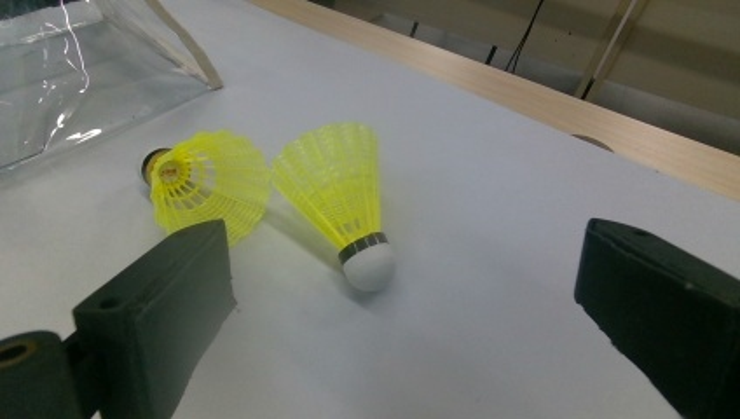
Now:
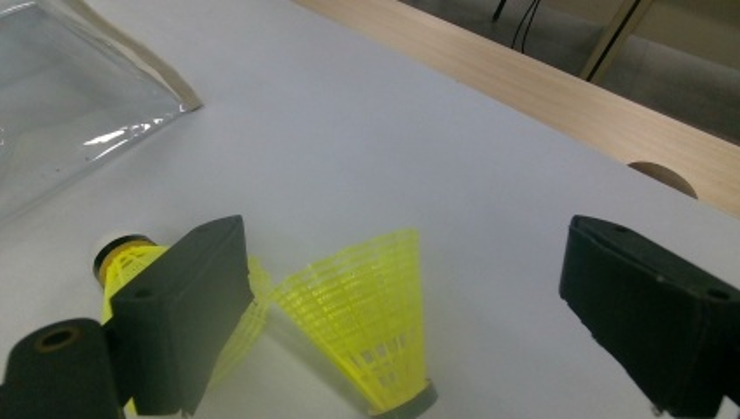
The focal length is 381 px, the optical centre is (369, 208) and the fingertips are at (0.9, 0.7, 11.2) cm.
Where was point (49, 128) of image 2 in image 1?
[105, 98]
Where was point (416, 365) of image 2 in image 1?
[370, 216]
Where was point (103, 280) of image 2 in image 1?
[149, 179]
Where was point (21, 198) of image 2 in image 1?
[84, 138]
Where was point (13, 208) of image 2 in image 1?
[77, 144]
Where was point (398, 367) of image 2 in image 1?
[357, 216]
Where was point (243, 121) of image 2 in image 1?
[255, 96]
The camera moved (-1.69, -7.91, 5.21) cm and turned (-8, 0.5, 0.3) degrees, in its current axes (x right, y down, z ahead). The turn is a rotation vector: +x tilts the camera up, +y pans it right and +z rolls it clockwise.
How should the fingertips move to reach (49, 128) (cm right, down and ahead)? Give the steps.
In image 1: (105, 98)
Lens distortion: small
Corrected for the turn = (105, 98) rotated by (8, -0.5, -0.3) degrees = (85, 38)
Disparity in y = 38 - 128 = -90 px
Pixels from centre = 38 - 208 = -170 px
Depth = (focal length * move down - pixels from centre * move ahead) / disparity = (381 * (-7.91) - (-170) * 5.21) / (-90) = (-3013.71 - (-885.7)) / (-90) = -2128.01 / (-90) = 23.6 cm
Right of the camera: about -20.1 cm
Down from the camera: about -5.1 cm
From the fingertips = (right, down, depth) - fingertips = (-20.1, -5.1, 23.6) - (0.9, 0.7, 11.2) = (-21.0, -5.8, 12.4) cm
Is that point where the fingertips would close? no
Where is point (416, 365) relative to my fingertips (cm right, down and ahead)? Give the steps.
In image 1: (370, 216)
Lens distortion: small
Corrected for the turn = (370, 216) rotated by (8, -0.5, -0.3) degrees = (367, 163)
Disparity in y = 163 - 365 = -202 px
Pixels from centre = 163 - 208 = -45 px
Depth = (focal length * move down - pixels from centre * move ahead) / disparity = (381 * (-7.91) - (-45) * 5.21) / (-202) = (-3013.71 - (-234.45)) / (-202) = -2779.26 / (-202) = 13.8 cm
Right of the camera = (x - centre x) * depth / focal length = (416 - 369) * 13.8 / 381 = 1.7 cm
Down from the camera = (y - centre y) * depth / focal length = (365 - 208) * 13.8 / 381 = 5.7 cm
From the fingertips = (right, down, depth) - fingertips = (1.7, 5.7, 13.8) - (0.9, 0.7, 11.2) = (0.8, 5.0, 2.6) cm
Is that point where the fingertips would close? no
